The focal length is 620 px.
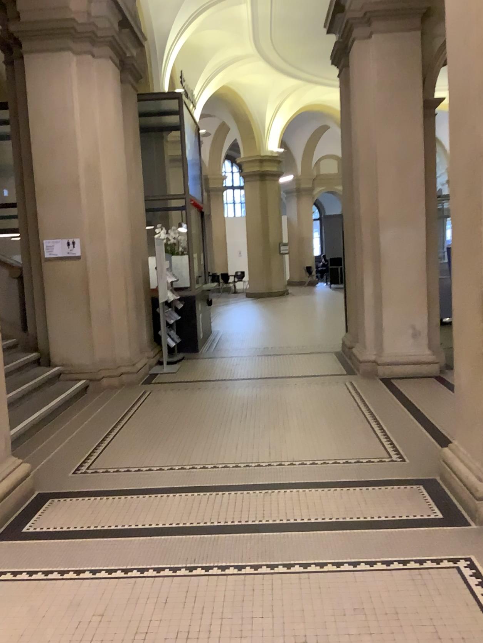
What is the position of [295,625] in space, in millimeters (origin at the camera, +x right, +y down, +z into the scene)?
(221, 1251, 2562)

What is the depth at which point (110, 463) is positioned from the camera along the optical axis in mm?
4564

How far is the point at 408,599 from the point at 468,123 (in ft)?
7.93

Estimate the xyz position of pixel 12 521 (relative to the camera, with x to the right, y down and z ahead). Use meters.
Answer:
(-1.37, 1.19, 3.70)

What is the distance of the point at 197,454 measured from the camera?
4.66 meters

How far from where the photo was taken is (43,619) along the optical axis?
2684 mm

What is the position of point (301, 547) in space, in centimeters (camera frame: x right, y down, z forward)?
(31, 118, 323)

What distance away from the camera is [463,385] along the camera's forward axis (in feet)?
11.9

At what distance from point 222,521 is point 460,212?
2225mm

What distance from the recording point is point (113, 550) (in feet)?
10.8

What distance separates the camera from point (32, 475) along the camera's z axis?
4.32 metres

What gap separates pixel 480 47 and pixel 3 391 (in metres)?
3.47

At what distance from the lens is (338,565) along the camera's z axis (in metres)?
3.03

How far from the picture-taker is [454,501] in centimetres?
366

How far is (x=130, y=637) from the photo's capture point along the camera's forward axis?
254 centimetres

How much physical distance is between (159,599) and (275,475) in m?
1.55

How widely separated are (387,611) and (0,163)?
11.5ft
